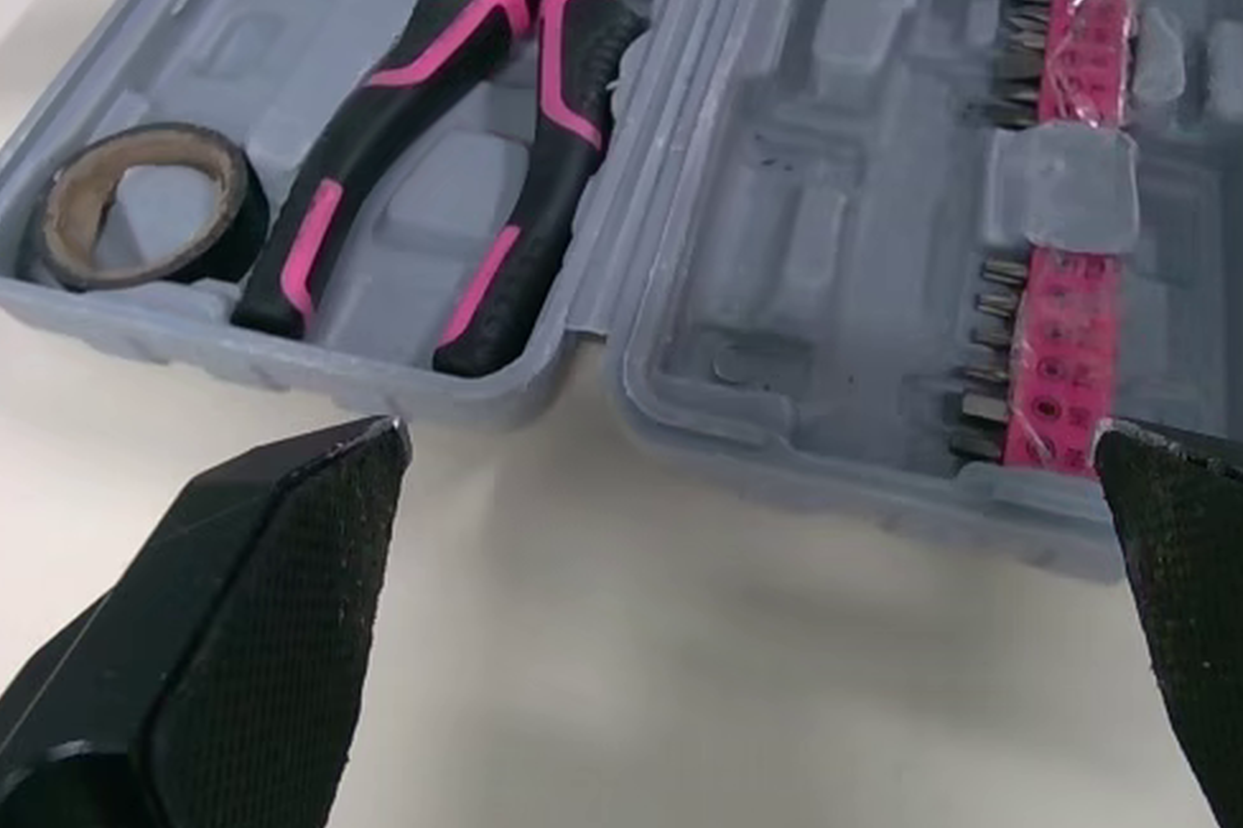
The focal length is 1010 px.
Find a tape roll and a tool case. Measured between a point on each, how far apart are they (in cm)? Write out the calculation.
Tape roll: pixel (72, 220), depth ≈ 19.9 cm
Tool case: pixel (795, 210), depth ≈ 20.1 cm
Offset in the image plane ≈ 14.5 cm
Depth offset = 20.1 − 19.9 = 0.2 cm
Total distance = √(offset in the image plane² + depth offset²) = √(14.5² + 0.2²) = 14.5 cm
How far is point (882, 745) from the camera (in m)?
0.16
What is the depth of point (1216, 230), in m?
0.20
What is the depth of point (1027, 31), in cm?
21.8
